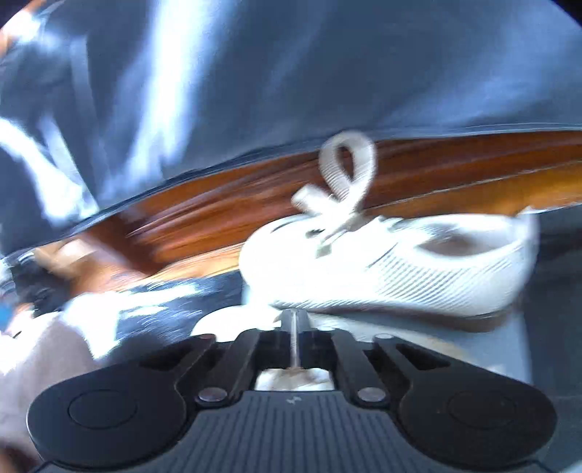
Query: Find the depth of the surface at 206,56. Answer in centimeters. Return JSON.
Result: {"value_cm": 13.7}
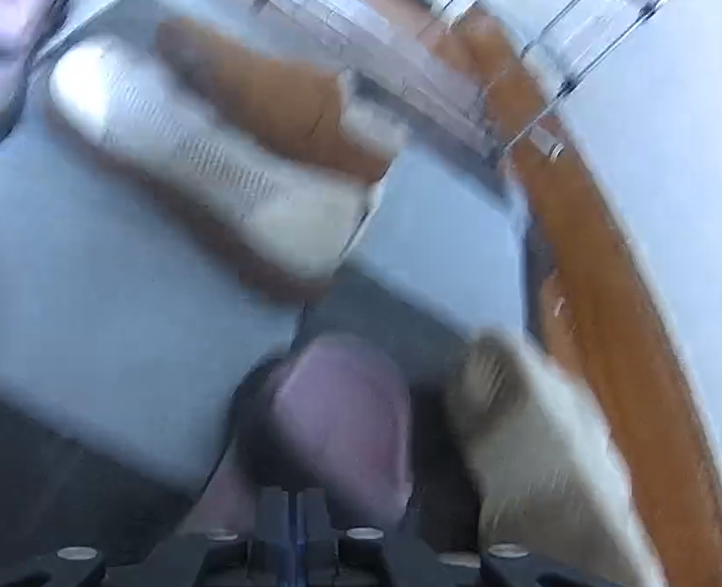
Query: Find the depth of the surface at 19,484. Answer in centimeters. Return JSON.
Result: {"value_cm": 29.2}
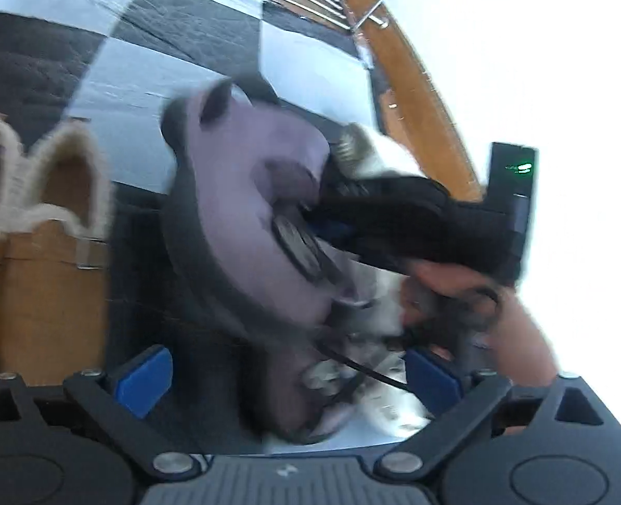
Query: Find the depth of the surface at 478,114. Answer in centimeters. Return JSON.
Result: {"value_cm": 75.5}
